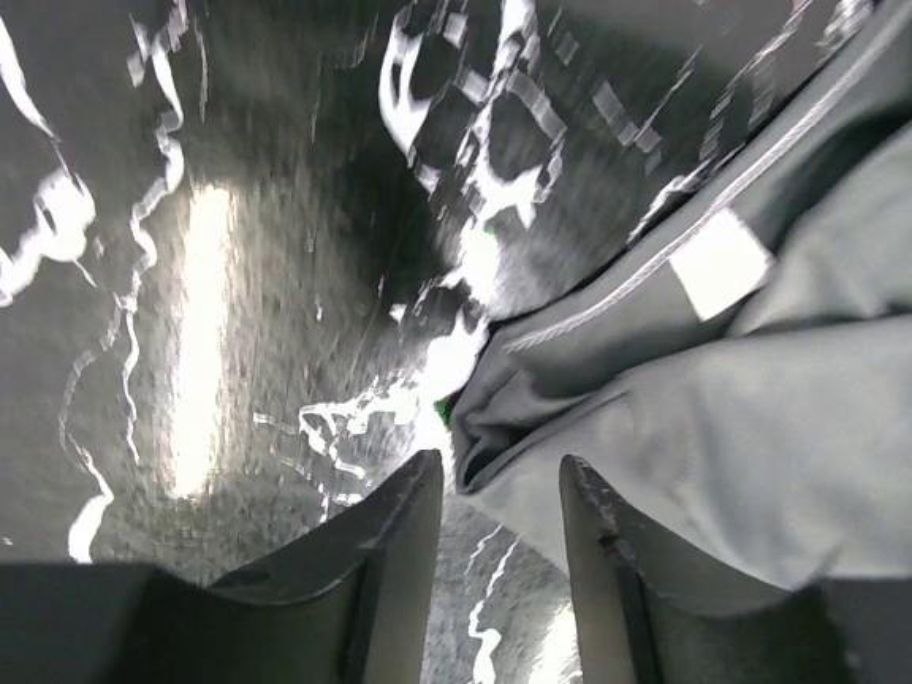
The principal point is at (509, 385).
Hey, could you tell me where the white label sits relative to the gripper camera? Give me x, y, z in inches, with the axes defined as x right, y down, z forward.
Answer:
[2.7, -1.6, 7.8]
